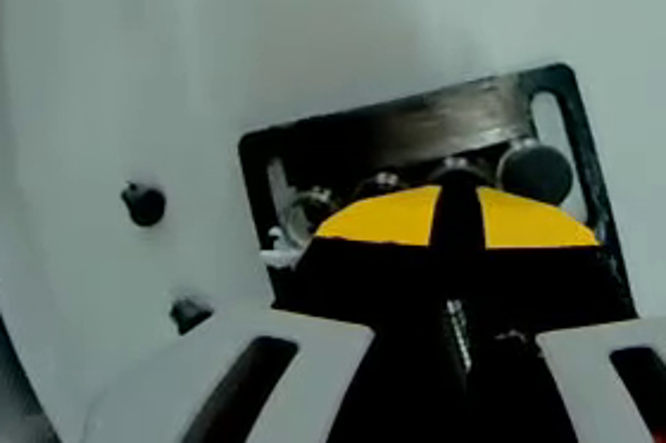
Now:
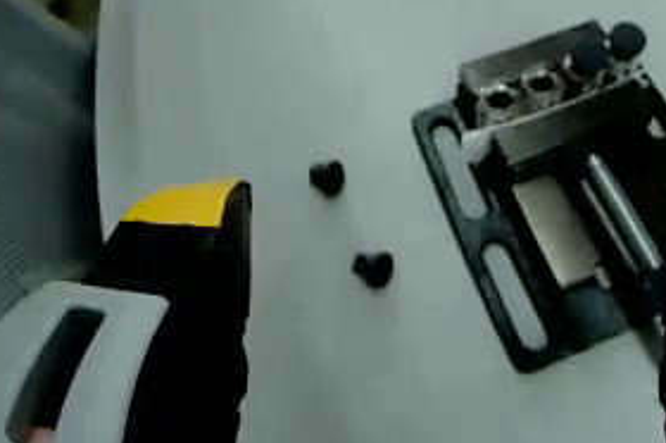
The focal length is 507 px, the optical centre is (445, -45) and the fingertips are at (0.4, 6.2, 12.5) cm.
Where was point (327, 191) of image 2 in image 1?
[141, 221]
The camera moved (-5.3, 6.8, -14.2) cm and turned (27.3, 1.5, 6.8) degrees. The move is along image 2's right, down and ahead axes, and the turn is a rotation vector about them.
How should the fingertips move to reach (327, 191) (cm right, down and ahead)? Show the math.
Same point in image 1: (141, 221)
Lens distortion: too large to triangulate
Depth by eye ≈ 23.1 cm
Right of the camera ≈ -6.0 cm
Down from the camera ≈ 11.9 cm
From the fingertips = (right, down, depth) - fingertips = (-6.0, 11.9, 23.1) - (0.4, 6.2, 12.5) = (-6.4, 5.7, 10.6) cm
Would closing now pinch that exact spot? no
